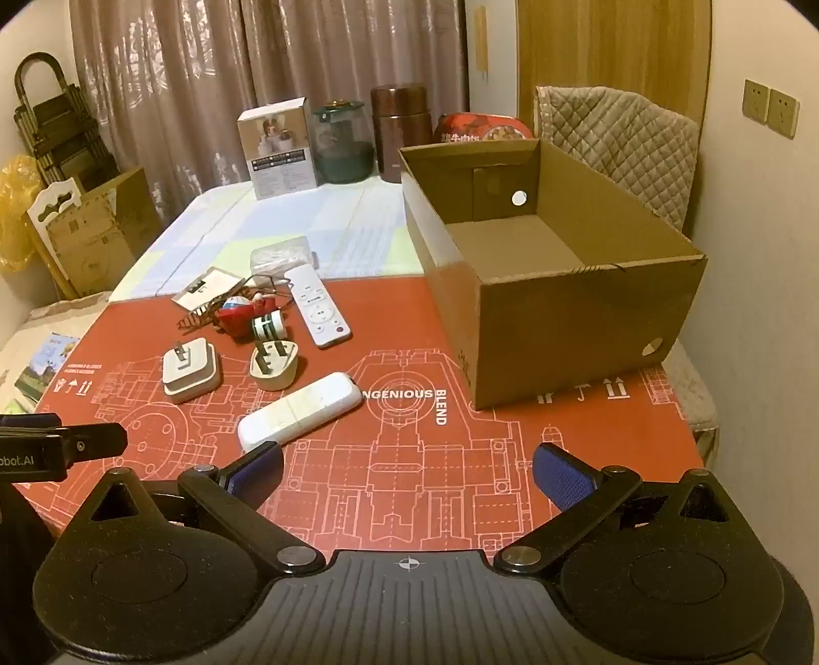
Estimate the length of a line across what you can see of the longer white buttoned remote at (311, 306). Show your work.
True span ~ 3.8 cm
Edge pixels: (300, 312), (330, 298)
Span in the image = sqrt((330 - 300)**2 + (312 - 298)**2) = 33 px
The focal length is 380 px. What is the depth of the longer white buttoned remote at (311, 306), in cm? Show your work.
Distance from the camera = focal length * true span / span in the image = 380 * 3.8 / 33 = 43.8 cm
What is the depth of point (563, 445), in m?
0.288
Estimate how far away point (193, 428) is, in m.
0.327
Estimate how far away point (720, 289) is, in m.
0.698
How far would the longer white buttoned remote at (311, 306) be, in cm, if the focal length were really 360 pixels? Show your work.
Distance from the camera = focal length * true span / span in the image = 360 * 3.8 / 33 = 41.5 cm
